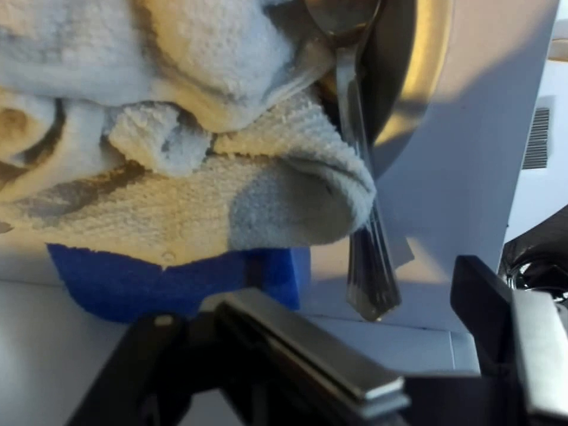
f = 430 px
Tell me which of the spot at pixel (140, 189) and the spot at pixel (349, 199) sits nearer to the lens.
Answer: spot at pixel (349, 199)
Tell me which of the spot at pixel (55, 388) and the spot at pixel (17, 307) sits nearer to the lens.
Answer: spot at pixel (55, 388)
Tell me which of the spot at pixel (294, 88) and the spot at pixel (41, 170) sits nearer to the lens.
Answer: spot at pixel (41, 170)
